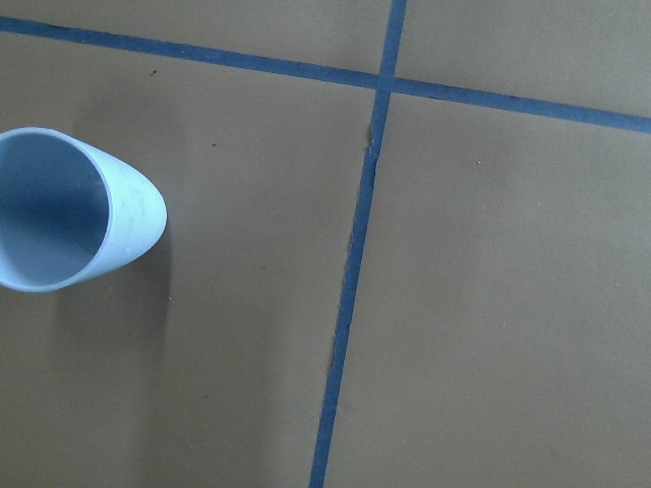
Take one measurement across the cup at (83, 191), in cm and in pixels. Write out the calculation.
True span ≈ 6.6 cm
Edge pixels: (83, 142), (83, 280)
Span in the image = 280 - 142 = 138 px
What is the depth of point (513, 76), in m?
0.320
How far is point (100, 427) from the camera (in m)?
0.335
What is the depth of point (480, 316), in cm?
32.6
